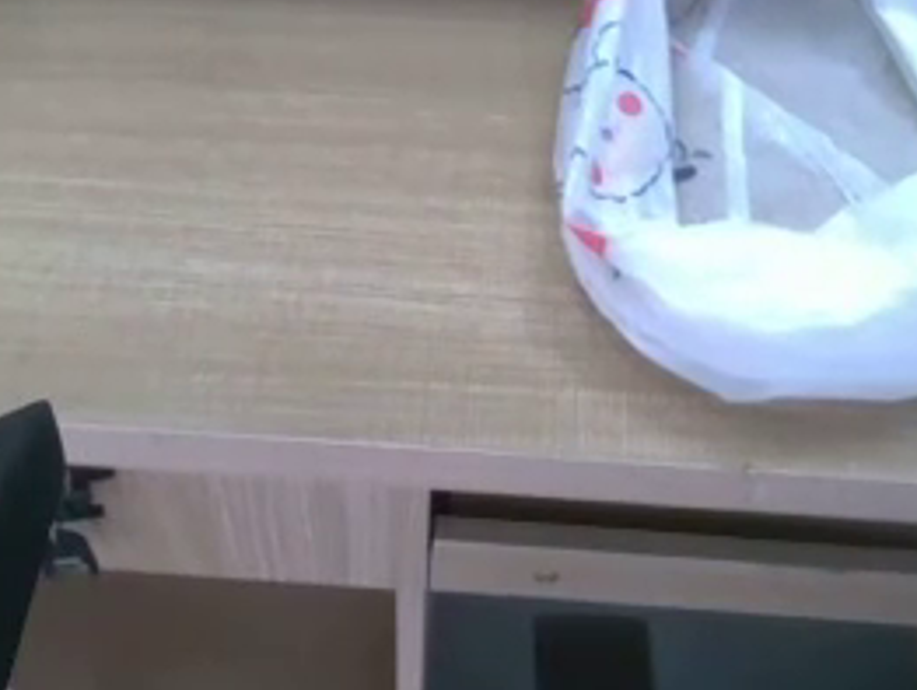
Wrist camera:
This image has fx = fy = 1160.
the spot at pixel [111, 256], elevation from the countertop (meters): 0.000
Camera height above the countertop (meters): 0.354
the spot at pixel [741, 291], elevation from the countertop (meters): 0.054
